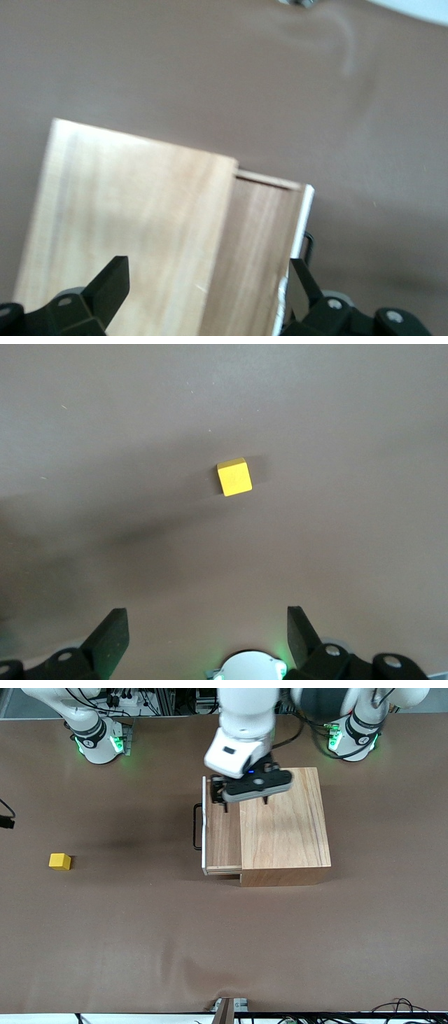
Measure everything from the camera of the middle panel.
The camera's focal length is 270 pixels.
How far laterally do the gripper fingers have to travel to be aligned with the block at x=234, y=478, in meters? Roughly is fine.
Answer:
From here, 0.03 m right.
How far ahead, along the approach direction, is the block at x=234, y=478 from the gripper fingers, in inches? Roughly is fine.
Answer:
12 in from the fingertips.
